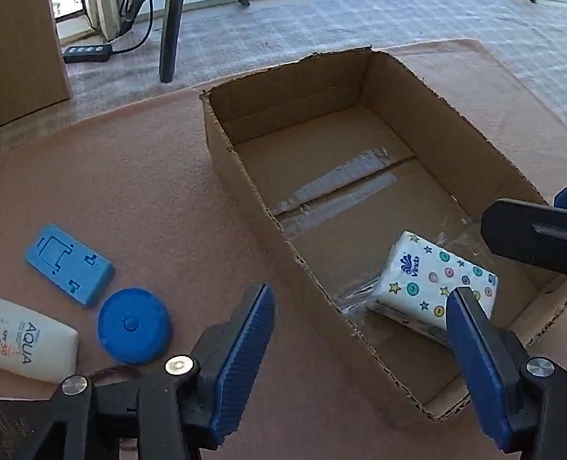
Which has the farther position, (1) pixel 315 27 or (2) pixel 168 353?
(1) pixel 315 27

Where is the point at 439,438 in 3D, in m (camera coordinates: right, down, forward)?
(0.090, 0.135, 0.199)

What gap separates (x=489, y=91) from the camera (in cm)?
38.7

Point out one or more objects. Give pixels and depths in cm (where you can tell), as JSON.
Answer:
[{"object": "blue phone stand", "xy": [69, 265], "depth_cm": 24.3}, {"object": "open cardboard box", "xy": [236, 166], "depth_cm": 22.8}, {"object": "blue round lid", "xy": [134, 326], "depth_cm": 22.0}, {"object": "white AQUA bottle", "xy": [11, 333]}, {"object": "star-patterned tissue pack", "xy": [433, 283], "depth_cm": 21.5}]

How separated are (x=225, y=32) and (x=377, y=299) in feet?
1.218

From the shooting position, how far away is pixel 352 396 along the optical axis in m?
0.215

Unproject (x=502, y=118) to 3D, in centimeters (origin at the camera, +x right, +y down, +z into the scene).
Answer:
(24.3, -12.4, 36.1)

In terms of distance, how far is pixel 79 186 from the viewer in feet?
0.940

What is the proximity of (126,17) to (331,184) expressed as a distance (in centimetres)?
33.4

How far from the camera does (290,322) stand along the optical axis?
24.0 centimetres

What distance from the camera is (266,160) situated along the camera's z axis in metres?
0.301

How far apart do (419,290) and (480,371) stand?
138mm

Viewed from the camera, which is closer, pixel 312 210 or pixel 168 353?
pixel 168 353

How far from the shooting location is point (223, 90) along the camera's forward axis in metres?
0.263

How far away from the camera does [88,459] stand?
0.058 metres

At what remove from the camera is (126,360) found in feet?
0.690

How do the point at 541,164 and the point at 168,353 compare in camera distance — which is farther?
the point at 541,164

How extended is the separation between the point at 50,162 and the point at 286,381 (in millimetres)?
273
